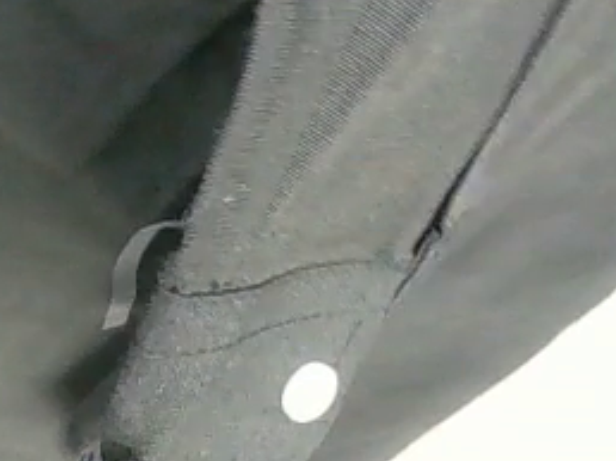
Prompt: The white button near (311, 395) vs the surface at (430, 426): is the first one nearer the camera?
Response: Yes

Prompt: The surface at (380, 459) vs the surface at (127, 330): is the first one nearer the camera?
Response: No

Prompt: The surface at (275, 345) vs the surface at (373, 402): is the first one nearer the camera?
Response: Yes

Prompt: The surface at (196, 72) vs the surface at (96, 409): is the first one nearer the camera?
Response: Yes

